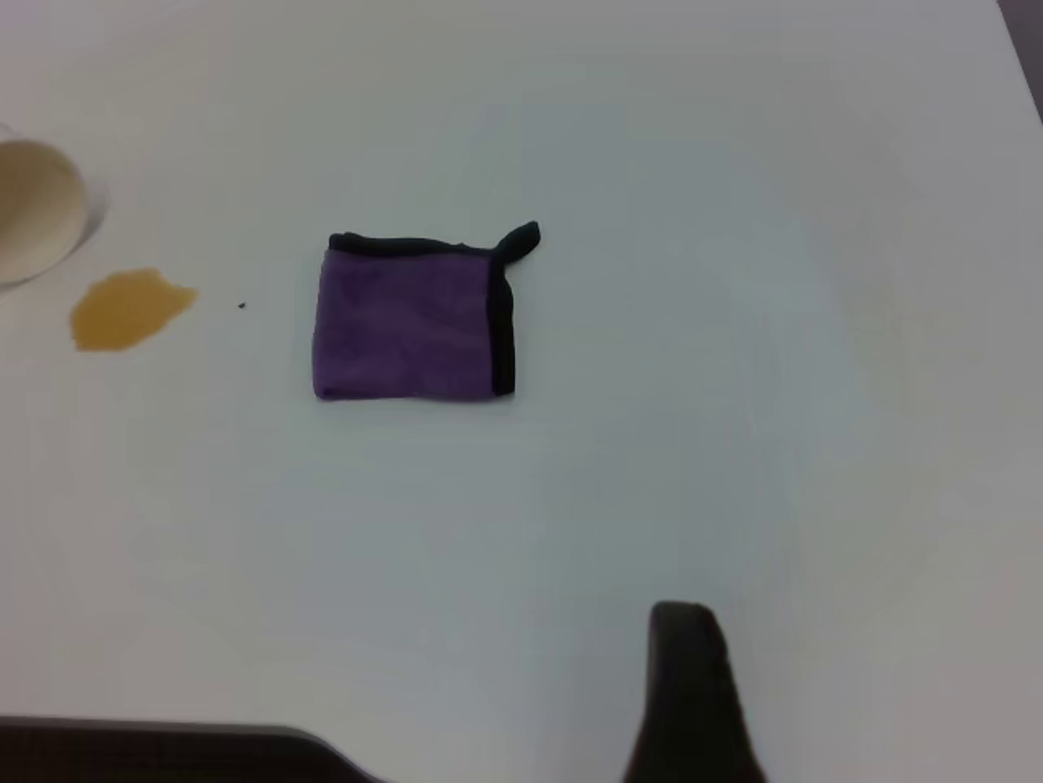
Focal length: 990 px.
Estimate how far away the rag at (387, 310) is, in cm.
57.4
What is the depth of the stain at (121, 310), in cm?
55.2
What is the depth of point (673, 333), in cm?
57.9
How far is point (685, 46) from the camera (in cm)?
71.4
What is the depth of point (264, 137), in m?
0.665
